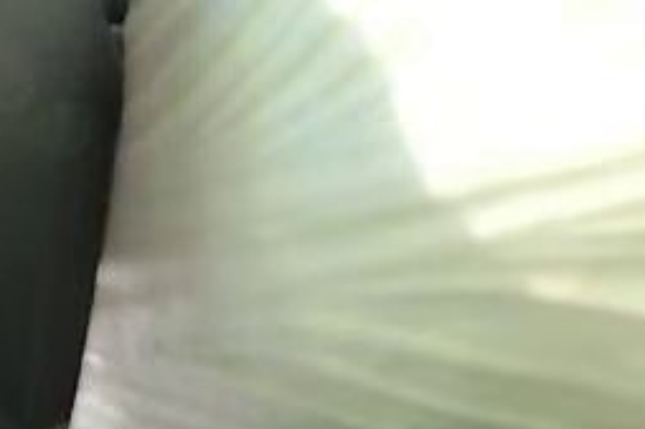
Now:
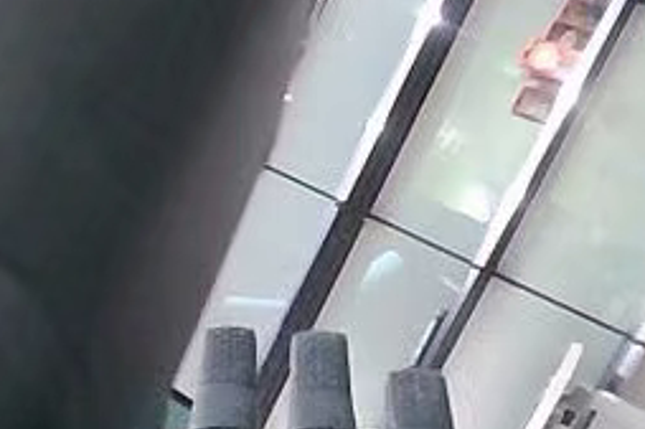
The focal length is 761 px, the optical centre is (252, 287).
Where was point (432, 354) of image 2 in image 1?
hidden
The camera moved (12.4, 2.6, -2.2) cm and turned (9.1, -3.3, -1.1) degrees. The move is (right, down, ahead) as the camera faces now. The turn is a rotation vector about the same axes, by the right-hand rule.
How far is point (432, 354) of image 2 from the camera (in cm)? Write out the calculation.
In image 1: hidden, so can't triangulate
Estimated depth ≈ 216.5 cm
